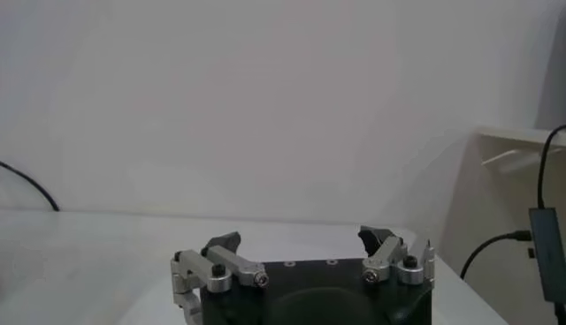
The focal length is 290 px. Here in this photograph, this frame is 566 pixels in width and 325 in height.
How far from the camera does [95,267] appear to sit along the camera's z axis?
407mm

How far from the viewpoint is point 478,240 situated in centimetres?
61.6

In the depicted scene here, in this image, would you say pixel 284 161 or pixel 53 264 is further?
pixel 284 161

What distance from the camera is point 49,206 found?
1.977 feet

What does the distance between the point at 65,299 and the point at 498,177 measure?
0.728m

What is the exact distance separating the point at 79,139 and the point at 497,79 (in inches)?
32.31

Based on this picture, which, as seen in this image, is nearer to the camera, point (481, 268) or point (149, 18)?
point (149, 18)

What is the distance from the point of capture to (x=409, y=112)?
22.19 inches

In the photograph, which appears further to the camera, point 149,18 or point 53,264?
point 149,18

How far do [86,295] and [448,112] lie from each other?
65.3 cm

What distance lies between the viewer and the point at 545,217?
1.266 feet

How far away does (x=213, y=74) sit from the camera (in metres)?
0.544

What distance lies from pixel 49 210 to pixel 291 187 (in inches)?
20.09

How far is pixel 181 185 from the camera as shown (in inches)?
23.39

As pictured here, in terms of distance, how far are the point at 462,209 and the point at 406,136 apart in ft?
0.667

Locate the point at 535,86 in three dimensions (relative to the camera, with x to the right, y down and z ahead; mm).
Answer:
(481, -158, 556)

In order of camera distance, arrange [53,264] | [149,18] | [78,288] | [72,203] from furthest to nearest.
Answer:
1. [72,203]
2. [149,18]
3. [53,264]
4. [78,288]

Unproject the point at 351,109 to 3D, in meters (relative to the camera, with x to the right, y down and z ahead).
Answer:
(0.127, -0.114, 0.561)

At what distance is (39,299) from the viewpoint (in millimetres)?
334

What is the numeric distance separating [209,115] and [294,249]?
0.974ft

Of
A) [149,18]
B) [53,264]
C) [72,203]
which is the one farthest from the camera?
[72,203]

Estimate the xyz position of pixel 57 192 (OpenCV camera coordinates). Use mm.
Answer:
(-469, 49, 593)

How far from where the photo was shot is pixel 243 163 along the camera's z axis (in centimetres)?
58.4
